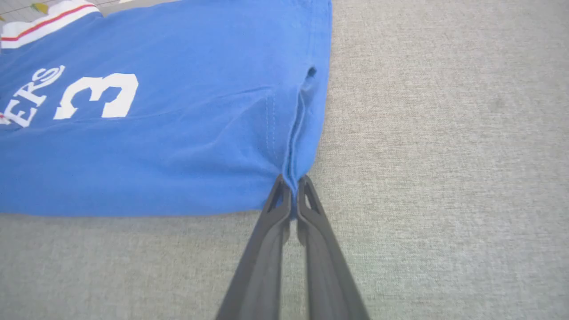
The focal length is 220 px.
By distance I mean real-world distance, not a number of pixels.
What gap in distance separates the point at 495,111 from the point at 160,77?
0.871ft

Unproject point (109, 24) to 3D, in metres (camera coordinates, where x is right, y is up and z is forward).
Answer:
(-0.187, 0.145, 0.226)

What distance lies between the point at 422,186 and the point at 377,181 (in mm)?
28

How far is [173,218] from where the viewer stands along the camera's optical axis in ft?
0.495

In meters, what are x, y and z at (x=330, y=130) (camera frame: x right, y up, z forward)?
(0.034, 0.021, 0.160)

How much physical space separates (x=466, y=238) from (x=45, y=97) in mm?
355

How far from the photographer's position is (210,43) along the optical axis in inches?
7.73

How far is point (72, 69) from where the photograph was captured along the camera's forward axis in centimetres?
20.7

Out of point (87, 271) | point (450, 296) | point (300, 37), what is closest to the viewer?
point (450, 296)

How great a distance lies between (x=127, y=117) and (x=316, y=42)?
167 mm

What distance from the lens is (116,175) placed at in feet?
0.518

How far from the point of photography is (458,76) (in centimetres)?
16.6

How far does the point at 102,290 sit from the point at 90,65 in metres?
0.202

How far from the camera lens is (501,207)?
131 mm

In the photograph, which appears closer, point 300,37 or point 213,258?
point 213,258

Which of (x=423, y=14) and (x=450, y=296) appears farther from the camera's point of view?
(x=423, y=14)

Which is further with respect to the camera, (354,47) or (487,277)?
(354,47)

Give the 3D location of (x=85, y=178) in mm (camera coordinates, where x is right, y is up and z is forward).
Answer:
(-149, -15, 160)

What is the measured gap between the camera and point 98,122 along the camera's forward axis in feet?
0.573

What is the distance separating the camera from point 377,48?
185 millimetres

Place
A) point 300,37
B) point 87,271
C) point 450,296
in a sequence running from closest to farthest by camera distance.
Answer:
point 450,296
point 87,271
point 300,37

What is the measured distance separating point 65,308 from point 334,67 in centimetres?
26.3

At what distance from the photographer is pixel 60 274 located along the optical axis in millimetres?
147
